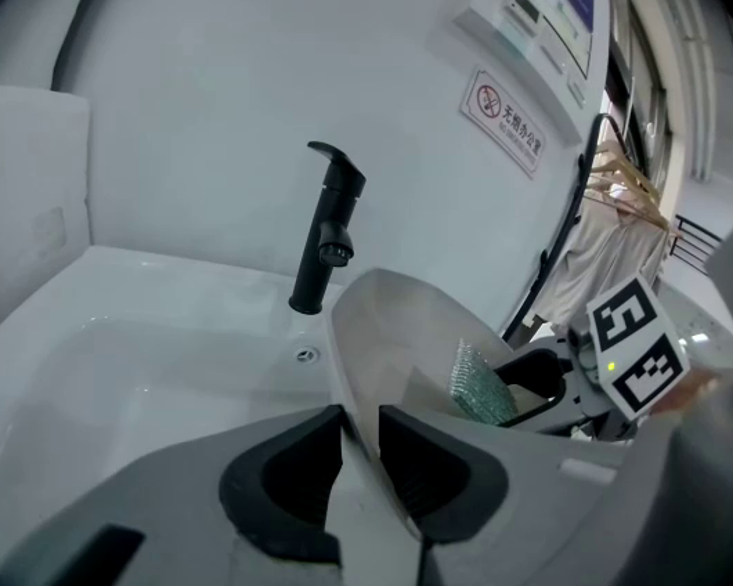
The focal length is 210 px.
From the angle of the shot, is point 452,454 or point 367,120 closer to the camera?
point 452,454

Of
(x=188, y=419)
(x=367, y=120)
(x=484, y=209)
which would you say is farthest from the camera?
(x=484, y=209)

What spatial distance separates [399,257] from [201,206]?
0.335 metres

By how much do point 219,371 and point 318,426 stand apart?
0.175 metres

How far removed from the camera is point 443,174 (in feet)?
1.092

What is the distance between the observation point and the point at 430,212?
1.177 feet

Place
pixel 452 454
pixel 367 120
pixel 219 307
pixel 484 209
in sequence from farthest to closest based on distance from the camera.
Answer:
pixel 484 209 → pixel 367 120 → pixel 219 307 → pixel 452 454

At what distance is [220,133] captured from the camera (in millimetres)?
210

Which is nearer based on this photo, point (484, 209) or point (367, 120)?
point (367, 120)

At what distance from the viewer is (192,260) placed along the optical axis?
249 mm

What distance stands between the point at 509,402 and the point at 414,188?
1.106 feet

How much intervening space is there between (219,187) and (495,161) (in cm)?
48.8

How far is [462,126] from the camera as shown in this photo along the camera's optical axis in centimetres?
29.9

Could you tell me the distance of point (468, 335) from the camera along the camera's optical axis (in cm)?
25.7

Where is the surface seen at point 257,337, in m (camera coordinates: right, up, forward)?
(-0.123, -0.050, 0.216)

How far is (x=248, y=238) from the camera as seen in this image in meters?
0.288

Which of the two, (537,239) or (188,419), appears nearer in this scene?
(188,419)

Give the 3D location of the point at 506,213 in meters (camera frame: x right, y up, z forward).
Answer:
(0.313, 0.181, 0.407)

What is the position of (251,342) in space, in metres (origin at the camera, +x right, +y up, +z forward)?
(-0.129, -0.054, 0.211)

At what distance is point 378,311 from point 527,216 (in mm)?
479

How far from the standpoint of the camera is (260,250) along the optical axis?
302 millimetres

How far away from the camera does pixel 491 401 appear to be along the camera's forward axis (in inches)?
6.97

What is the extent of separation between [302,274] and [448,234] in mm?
293
